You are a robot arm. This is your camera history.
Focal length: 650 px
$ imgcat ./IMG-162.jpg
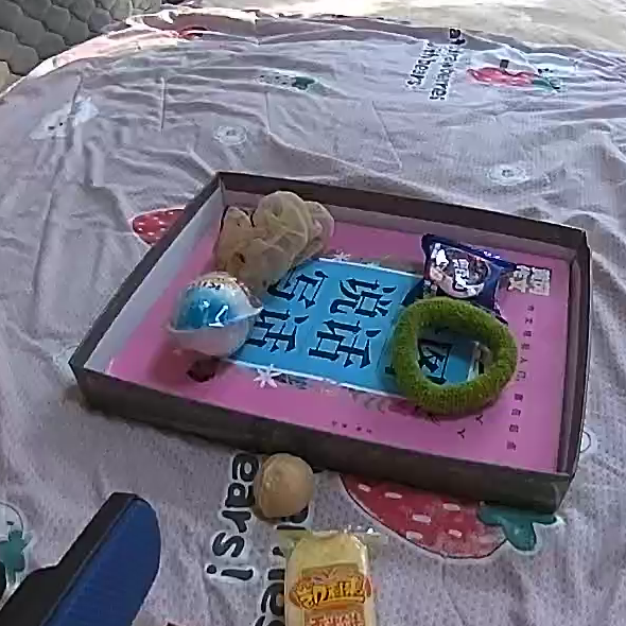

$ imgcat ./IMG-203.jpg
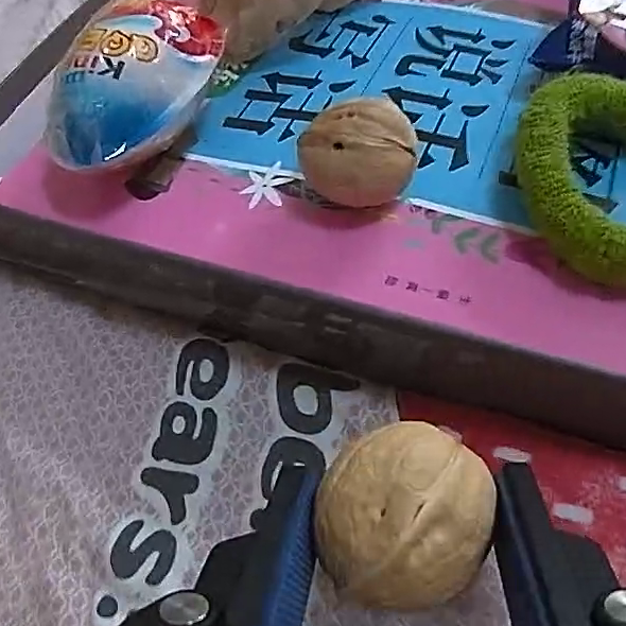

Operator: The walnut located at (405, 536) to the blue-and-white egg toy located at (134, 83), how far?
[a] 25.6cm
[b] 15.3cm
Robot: [b] 15.3cm
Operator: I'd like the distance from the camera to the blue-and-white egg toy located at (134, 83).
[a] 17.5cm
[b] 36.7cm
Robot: [a] 17.5cm
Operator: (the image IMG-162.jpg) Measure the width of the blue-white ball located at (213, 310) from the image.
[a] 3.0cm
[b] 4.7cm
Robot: [b] 4.7cm
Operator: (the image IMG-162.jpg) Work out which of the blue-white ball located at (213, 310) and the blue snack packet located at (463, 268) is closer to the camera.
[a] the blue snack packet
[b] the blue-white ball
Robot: [b] the blue-white ball
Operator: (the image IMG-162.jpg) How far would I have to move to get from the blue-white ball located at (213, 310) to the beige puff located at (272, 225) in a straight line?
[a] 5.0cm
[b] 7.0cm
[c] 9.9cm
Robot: [c] 9.9cm
